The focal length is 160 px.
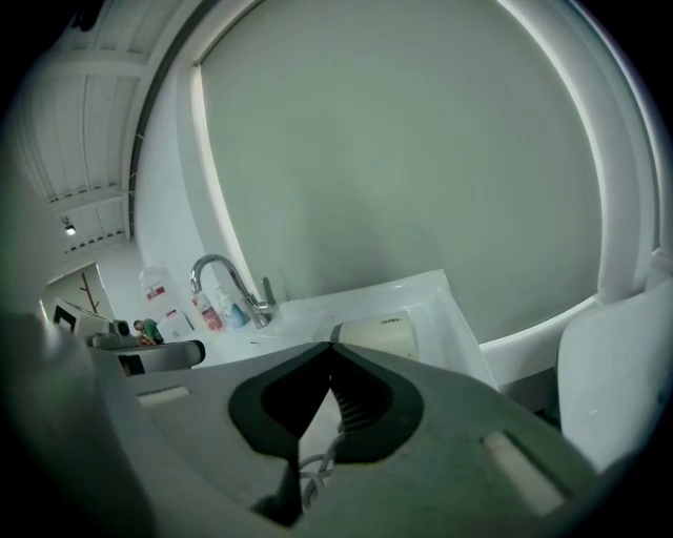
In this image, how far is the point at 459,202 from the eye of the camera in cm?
33.2

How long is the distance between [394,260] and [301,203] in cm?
34.4

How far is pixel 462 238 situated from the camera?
14.08 inches

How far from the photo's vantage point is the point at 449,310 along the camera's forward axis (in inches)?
9.75

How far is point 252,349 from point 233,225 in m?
0.556

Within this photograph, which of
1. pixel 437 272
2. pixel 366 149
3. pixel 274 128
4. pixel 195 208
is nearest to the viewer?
pixel 437 272

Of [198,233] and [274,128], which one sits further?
[198,233]

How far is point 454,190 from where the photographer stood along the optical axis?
1.070ft

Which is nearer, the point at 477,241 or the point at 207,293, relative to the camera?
the point at 477,241

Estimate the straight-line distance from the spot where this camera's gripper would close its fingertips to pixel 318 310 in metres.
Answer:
0.337

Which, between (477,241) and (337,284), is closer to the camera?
(477,241)

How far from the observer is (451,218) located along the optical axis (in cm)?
35.2

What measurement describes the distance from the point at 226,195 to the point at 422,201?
789mm

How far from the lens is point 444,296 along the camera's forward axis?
10.83 inches

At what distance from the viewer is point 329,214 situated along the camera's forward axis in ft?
1.534

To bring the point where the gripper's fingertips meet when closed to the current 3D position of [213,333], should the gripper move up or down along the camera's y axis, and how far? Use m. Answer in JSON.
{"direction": "down", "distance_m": 0.231}

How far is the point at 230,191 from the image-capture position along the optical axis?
0.592 m

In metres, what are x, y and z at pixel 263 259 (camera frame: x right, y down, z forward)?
(-0.313, -0.041, 0.643)

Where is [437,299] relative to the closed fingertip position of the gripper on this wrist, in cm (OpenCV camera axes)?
(21.3, 1.1, 18.0)

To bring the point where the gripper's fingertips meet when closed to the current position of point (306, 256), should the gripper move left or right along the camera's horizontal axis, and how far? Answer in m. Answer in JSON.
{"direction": "left", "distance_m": 0.098}

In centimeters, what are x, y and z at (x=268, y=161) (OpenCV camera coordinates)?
(-24.1, -38.2, 47.6)

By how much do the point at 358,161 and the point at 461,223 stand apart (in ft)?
1.061

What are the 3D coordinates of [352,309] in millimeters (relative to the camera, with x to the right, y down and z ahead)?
(41, 102, 385)

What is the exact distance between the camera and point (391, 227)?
41.8 cm

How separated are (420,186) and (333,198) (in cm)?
24.1

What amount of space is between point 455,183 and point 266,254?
68.8cm

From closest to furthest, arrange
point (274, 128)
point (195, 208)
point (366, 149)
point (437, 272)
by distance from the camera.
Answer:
point (437, 272), point (366, 149), point (274, 128), point (195, 208)
